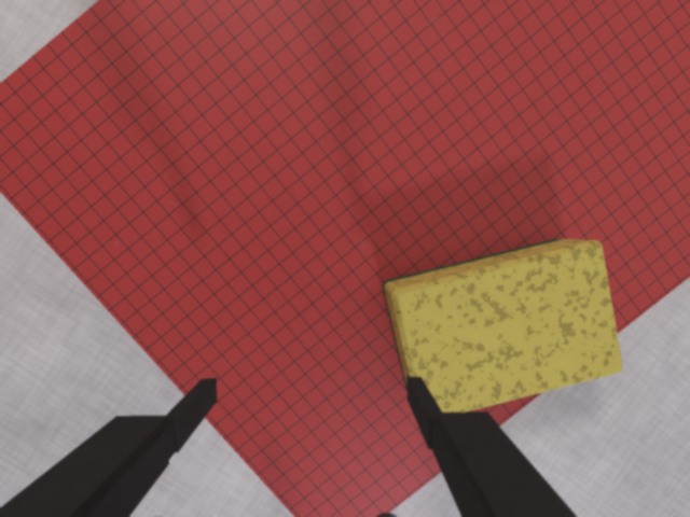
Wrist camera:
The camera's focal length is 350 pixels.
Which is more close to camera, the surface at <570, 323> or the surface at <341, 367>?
The surface at <570, 323>.
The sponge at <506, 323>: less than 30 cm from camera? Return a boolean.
True
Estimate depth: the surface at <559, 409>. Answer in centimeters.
18.0 cm.
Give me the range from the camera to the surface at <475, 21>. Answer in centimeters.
16.2 cm.
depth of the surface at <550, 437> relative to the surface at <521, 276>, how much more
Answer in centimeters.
3.8 cm.
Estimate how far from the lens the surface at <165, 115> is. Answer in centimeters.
16.0 cm.
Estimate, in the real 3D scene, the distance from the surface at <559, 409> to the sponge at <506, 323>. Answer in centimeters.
7.6 cm.
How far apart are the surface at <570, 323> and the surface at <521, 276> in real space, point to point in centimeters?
3.0 cm.
